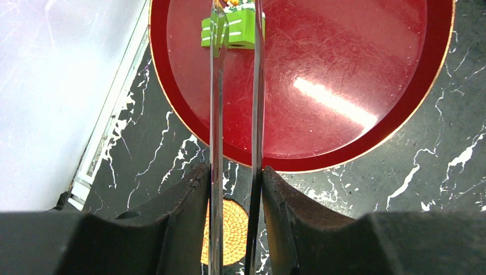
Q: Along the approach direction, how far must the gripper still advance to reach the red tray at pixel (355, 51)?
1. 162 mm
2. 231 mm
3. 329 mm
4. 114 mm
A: 1.
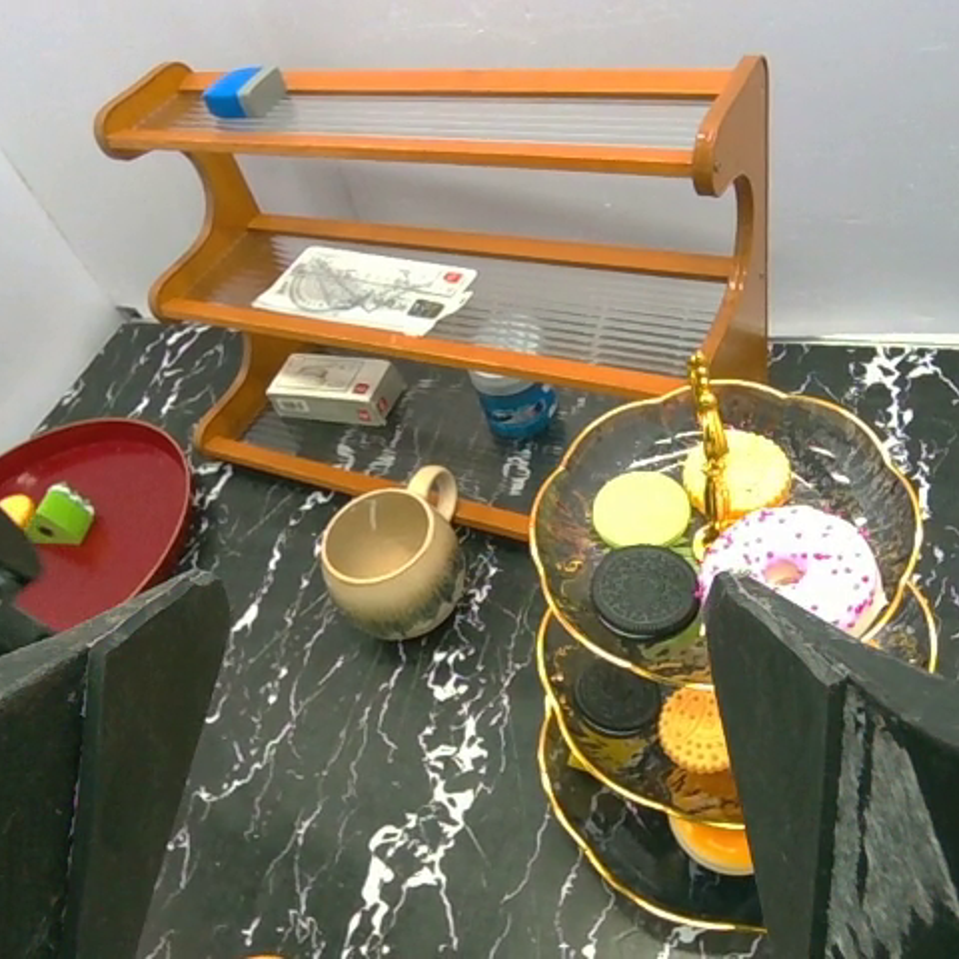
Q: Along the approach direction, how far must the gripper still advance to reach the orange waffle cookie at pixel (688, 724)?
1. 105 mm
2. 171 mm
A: 1.
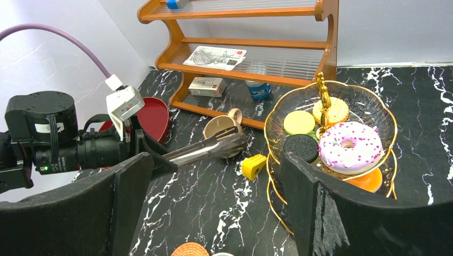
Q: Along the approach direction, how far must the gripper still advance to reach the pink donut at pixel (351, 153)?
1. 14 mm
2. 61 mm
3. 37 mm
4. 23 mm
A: 2.
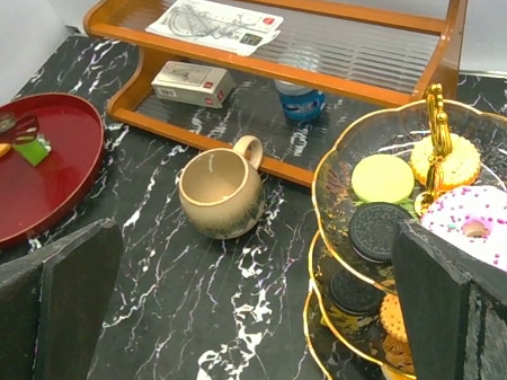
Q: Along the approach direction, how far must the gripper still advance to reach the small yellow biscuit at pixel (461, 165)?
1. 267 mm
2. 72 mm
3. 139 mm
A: 3.
